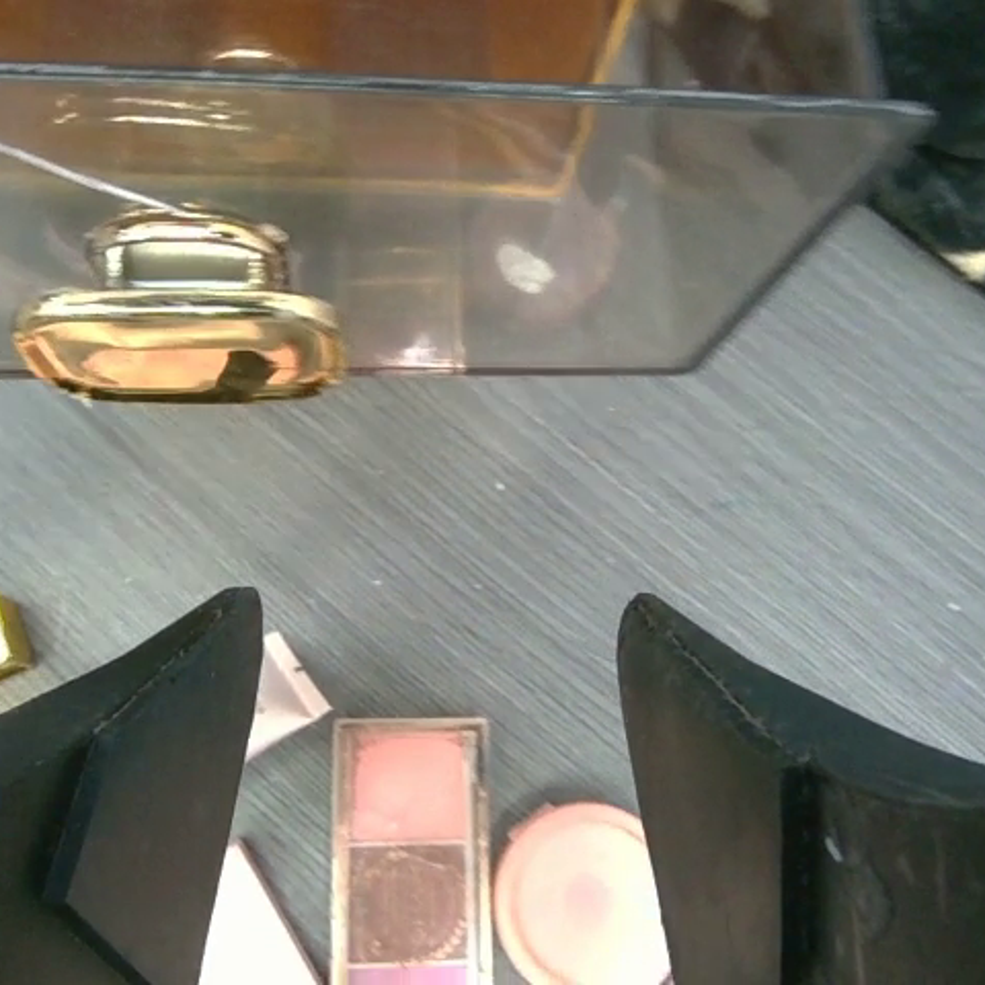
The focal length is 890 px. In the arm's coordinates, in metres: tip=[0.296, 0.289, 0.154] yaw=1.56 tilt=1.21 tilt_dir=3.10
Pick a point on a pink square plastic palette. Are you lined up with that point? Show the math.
Pink square plastic palette: pixel (409, 912)
Spot straight below the gripper: (397, 705)
Offset right in the picture ≈ 0.005 m
Offset up in the picture ≈ -0.060 m
Picture right, in the arm's axes = (cos(yaw), sin(yaw)) = (cos(1.56), sin(1.56)) = (0.011, 1.000)
Picture up, in the arm's axes = (-sin(yaw), cos(yaw)) = (-1.000, 0.011)
Move = offset right · picture right + offset up · picture up = 0.005 · (0.011, 1.000) + (-0.060) · (-1.000, 0.011) = (0.060, 0.004) m
Goal = tip + move = (0.296, 0.289) + (0.060, 0.004) = (0.356, 0.293) m
Distance to move = √(0.060² + 0.004²) = 0.060 m
Lined up (within 0.02 m)? 0.060 ≥ 0.02, so no
